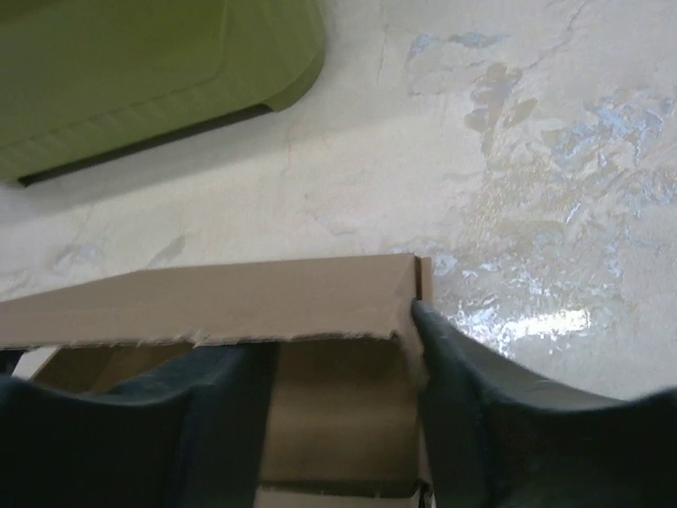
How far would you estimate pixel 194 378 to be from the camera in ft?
0.260

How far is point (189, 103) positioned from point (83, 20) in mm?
82

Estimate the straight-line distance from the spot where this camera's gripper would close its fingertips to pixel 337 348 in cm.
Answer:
11.4

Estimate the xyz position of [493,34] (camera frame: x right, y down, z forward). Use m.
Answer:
(0.108, -0.167, 0.305)

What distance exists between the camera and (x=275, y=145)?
31.8 cm

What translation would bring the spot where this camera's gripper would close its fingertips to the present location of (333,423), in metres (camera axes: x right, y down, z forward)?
(-0.006, 0.075, 0.087)

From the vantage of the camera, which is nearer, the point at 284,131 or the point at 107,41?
the point at 107,41

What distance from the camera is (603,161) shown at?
0.843ft

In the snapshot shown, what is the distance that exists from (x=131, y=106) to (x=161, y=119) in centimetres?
2.3

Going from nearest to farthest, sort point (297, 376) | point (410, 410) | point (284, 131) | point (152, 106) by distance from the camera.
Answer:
point (410, 410), point (297, 376), point (152, 106), point (284, 131)

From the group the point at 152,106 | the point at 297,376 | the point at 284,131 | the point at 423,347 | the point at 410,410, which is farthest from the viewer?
the point at 284,131

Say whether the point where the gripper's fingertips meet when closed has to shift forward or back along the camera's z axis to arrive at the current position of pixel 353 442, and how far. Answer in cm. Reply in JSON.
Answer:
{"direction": "forward", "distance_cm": 8.0}

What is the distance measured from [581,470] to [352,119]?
295 millimetres

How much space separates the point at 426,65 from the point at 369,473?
279 millimetres

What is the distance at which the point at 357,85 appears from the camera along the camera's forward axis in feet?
1.045

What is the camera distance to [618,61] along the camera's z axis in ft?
0.904

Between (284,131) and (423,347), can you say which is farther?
(284,131)

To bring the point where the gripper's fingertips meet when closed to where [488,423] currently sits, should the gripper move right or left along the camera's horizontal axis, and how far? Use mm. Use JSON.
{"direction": "right", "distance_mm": 23}

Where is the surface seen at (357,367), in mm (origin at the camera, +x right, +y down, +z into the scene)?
(6, 65, 251)

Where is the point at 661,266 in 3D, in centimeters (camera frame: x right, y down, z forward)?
(17.7, 0.3, 23.1)

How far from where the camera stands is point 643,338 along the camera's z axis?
8.75 inches

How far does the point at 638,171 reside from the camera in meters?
0.250

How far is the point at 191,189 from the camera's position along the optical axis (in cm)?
32.3

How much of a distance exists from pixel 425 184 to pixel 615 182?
0.114m

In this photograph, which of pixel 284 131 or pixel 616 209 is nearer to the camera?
pixel 616 209

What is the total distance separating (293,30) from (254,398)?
247 mm

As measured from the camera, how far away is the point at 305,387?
0.822 feet
